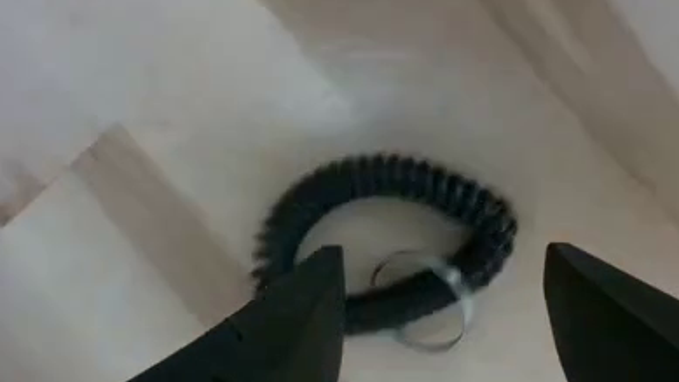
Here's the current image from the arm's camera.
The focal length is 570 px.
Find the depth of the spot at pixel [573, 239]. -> It's 0.117 metres away.
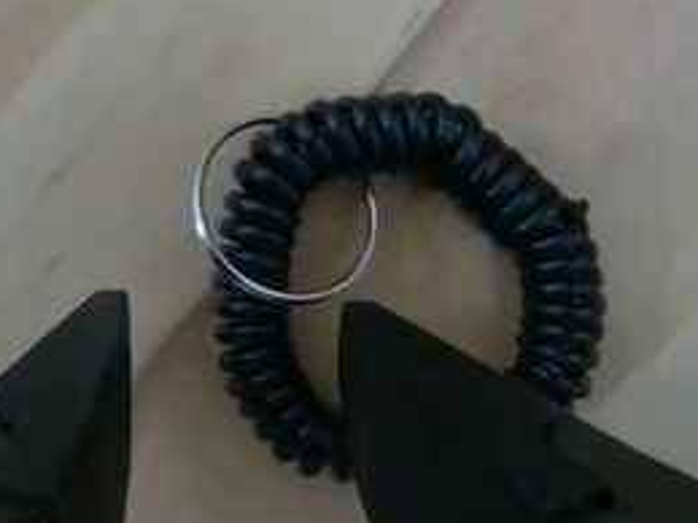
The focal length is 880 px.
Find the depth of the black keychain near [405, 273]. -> It's 0.134 metres away.
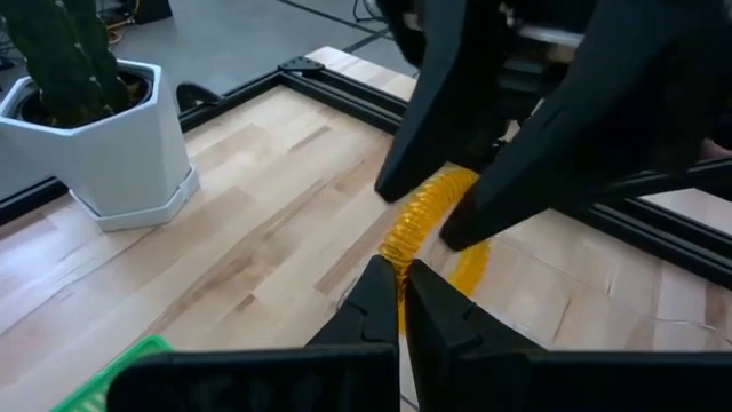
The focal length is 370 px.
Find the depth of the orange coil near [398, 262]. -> It's 0.101 metres away.
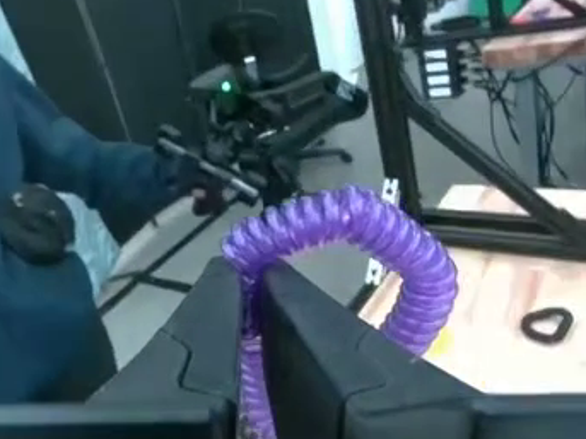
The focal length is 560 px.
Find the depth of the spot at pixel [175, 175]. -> It's 0.888 metres away.
